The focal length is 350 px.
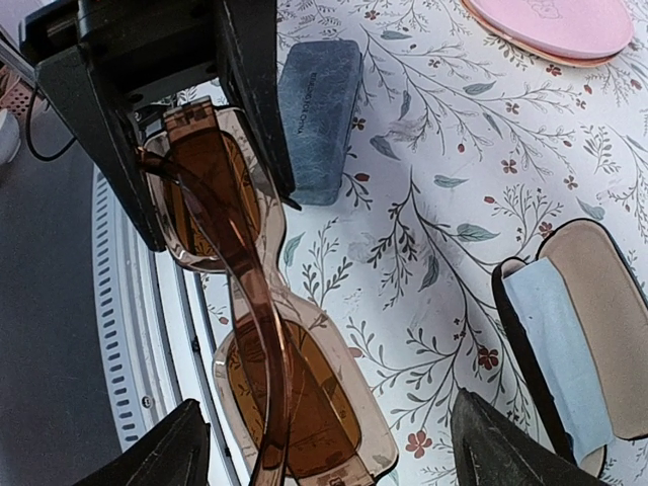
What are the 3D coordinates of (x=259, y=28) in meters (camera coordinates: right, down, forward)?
(-0.022, -0.071, 0.100)

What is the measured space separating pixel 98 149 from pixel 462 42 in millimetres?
340

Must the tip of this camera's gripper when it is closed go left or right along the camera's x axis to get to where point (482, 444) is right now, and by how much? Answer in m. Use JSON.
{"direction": "right", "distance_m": 0.041}

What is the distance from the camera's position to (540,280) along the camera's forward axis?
18.9 centimetres

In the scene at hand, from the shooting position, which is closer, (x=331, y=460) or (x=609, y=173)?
(x=331, y=460)

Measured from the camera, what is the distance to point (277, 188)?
0.121 meters

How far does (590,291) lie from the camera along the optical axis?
0.585ft

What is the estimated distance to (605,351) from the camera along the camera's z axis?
16.7 cm

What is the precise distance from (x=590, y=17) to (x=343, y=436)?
448 millimetres

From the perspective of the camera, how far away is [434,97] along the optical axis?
0.278m

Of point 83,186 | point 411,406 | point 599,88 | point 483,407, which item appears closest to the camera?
point 483,407

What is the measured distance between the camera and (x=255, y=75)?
0.105 m

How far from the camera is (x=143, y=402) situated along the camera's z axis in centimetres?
24.2

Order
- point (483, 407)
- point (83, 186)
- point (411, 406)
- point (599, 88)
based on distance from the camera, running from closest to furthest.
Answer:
point (483, 407) → point (411, 406) → point (599, 88) → point (83, 186)

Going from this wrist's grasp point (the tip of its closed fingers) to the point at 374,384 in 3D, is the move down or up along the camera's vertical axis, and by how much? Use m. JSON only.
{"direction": "down", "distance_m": 0.044}

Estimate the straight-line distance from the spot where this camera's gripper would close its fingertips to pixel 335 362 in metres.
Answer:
0.017

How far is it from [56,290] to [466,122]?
18.15 inches

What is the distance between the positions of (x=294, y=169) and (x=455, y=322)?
0.507ft

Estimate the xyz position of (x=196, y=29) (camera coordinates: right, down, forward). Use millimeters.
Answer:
(-50, -82, 111)

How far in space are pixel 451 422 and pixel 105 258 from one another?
1.123 feet

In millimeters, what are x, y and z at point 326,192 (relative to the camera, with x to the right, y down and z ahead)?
(1, -34, 243)

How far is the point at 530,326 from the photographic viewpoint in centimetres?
17.1

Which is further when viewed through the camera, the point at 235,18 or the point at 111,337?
the point at 111,337

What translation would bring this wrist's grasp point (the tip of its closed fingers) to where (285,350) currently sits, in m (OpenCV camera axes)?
(-0.013, -0.021, 0.003)

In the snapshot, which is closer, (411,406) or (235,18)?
(235,18)

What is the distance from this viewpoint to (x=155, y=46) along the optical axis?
108 millimetres

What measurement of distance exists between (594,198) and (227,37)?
0.905 feet
